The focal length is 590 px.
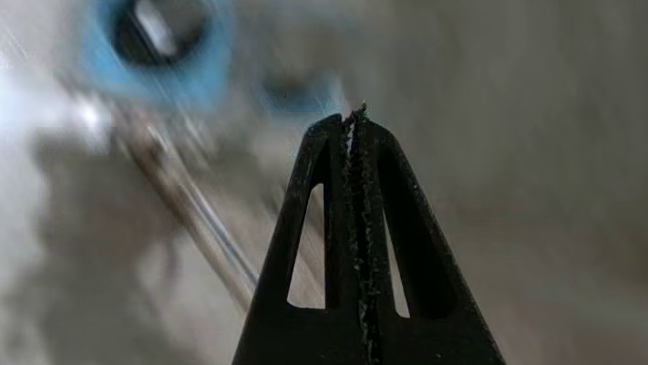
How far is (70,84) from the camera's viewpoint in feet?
1.771

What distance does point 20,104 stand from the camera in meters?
0.520

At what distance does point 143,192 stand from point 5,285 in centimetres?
15.2

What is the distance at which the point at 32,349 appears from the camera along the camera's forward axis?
1.769ft

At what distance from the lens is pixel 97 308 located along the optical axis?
56.6 centimetres

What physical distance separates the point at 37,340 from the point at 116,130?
212 millimetres

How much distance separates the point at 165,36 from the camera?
40.2 cm

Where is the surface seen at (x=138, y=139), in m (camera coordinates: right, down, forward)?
(-0.183, -0.044, 0.565)

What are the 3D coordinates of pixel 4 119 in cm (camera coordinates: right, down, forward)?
(-29.3, -5.8, 51.5)

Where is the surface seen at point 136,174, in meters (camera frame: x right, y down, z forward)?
(-0.190, -0.009, 0.579)

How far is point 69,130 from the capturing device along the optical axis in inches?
21.39

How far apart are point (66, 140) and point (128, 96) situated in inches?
7.20

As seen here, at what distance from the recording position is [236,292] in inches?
24.54

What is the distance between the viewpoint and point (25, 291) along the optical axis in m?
0.535

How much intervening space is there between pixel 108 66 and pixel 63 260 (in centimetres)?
24.4

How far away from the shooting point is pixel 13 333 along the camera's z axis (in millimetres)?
532

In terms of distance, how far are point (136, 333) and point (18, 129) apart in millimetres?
230

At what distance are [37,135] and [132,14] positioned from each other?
206 mm
